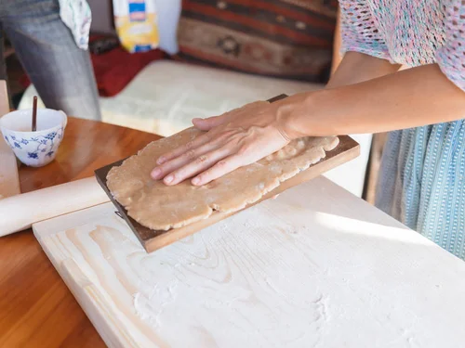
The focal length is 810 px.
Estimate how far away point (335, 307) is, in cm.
91.2
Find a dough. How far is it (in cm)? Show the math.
Location: (211, 194)
Edges: (114, 198), (334, 148)
Apparent size = √((334 − 114)² + (198 − 148)²) = 226 px
Real size ≈ 27.0 cm
Distance = focal length × real size ÷ apparent size = 810 × 27.0 ÷ 226 = 96.8 cm
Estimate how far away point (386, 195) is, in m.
1.30
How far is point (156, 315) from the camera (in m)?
0.90
